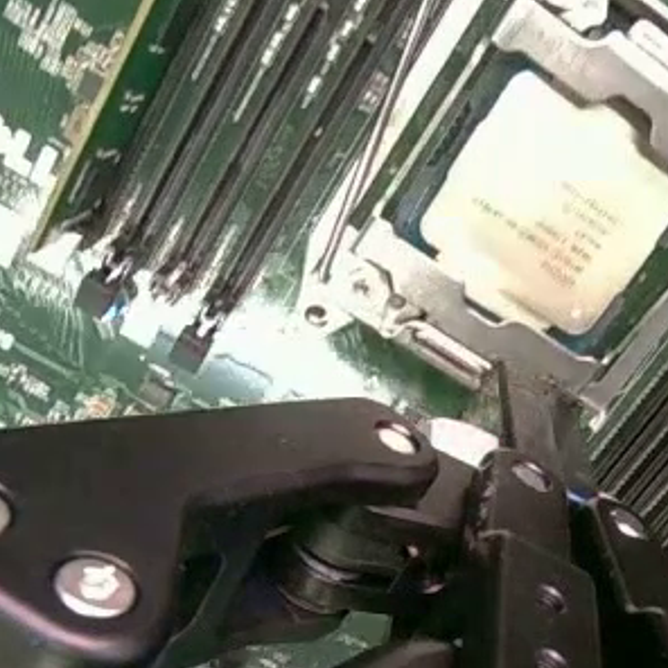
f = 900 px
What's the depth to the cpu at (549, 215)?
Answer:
18.2 cm
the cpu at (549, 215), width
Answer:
4.4 cm
